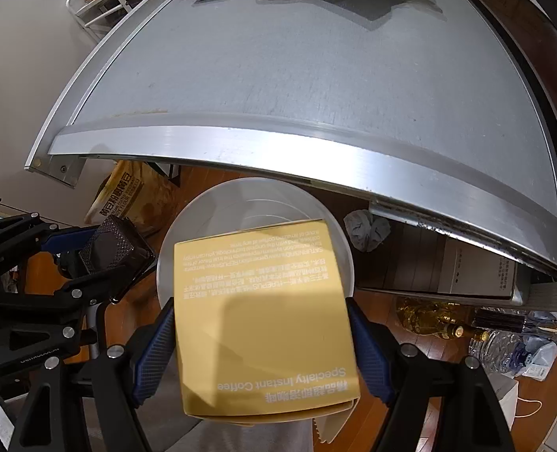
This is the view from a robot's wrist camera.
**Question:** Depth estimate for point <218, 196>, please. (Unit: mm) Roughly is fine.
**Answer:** 348

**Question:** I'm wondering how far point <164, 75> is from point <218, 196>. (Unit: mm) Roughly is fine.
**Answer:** 236

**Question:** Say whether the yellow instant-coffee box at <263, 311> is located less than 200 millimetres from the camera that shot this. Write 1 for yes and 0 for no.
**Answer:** 1

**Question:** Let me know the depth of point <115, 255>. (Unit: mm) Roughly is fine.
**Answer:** 141

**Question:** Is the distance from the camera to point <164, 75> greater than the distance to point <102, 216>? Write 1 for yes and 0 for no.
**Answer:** 0

